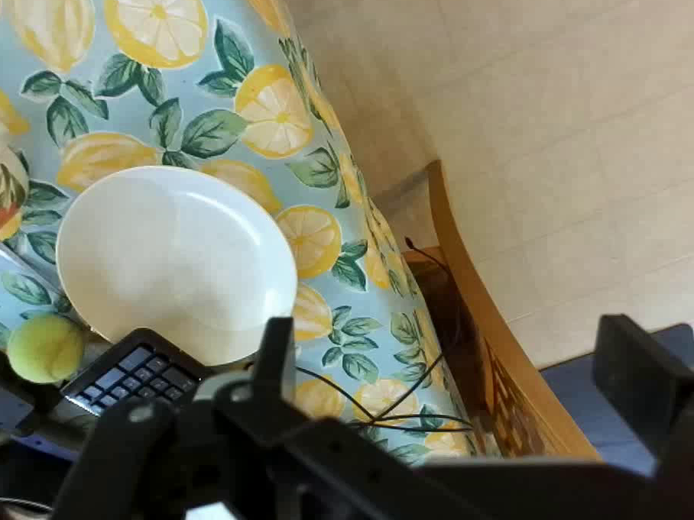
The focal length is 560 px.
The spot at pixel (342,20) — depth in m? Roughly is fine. about 1.14 meters
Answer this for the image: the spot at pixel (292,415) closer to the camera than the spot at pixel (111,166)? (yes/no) yes
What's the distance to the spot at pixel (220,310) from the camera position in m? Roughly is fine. about 0.56 meters
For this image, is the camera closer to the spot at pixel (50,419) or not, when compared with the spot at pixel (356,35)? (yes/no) yes
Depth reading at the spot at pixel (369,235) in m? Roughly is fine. about 0.54 meters
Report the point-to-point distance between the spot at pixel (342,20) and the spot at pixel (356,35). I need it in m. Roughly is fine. about 0.04 meters
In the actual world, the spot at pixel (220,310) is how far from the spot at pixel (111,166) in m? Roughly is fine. about 0.17 meters
